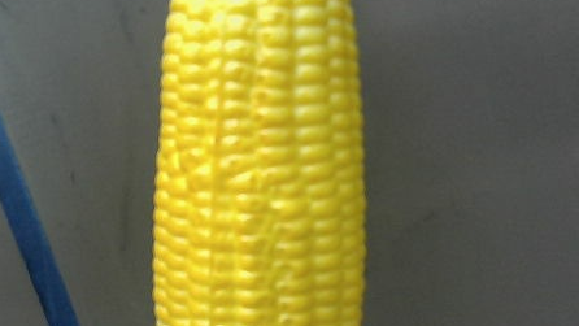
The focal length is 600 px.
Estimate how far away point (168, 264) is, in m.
0.132
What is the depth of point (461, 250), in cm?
18.1
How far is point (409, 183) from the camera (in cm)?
17.6
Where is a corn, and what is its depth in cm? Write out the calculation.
Position in the image: (258, 214)
Opposite edges: (156, 188), (362, 188)
Span in pixels = 362 − 156 = 206 px
Real span ≈ 4.5 cm
Distance from the camera = focal length × real span / span in pixels = 600 × 4.5 / 206 = 13.1 cm
